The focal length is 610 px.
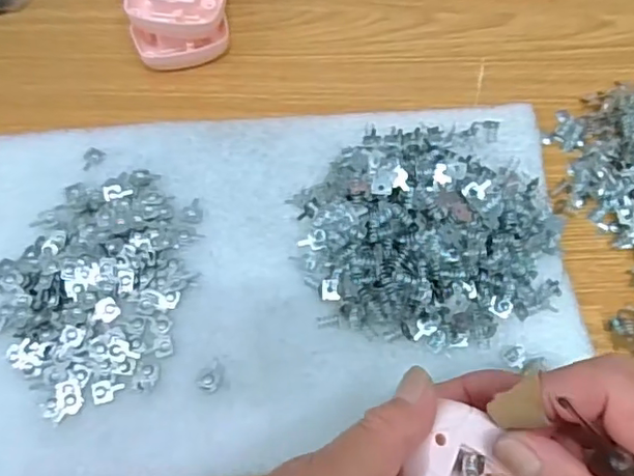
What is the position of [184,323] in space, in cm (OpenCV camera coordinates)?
(-6.4, 4.1, 29.5)

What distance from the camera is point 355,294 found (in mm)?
291

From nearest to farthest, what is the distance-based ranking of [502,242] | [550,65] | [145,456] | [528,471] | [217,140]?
[528,471] < [145,456] < [502,242] < [217,140] < [550,65]

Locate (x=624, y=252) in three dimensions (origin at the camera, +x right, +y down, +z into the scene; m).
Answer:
(0.167, 0.008, 0.327)

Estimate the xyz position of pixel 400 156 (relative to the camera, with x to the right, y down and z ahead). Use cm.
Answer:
(4.4, -4.2, 31.9)

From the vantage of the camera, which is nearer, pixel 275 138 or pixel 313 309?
pixel 313 309

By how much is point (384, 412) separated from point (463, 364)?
88mm

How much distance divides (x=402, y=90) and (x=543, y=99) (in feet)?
0.28

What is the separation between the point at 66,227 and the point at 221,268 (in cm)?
8.2

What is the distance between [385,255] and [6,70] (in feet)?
0.84

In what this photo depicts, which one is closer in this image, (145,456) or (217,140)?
(145,456)

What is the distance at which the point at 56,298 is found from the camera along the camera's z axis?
11.65 inches

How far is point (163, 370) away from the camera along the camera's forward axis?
0.934 feet

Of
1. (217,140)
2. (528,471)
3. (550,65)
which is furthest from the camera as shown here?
(550,65)

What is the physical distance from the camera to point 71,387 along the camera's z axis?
0.921 ft

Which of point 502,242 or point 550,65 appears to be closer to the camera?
point 502,242

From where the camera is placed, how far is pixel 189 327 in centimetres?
29.5

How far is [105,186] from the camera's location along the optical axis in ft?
1.06

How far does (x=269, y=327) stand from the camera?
29.5 centimetres

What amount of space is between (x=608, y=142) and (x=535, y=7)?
0.364 feet

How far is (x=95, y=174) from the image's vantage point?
13.04 inches

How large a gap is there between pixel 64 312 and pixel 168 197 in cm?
7.7

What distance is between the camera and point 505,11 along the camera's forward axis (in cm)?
39.9
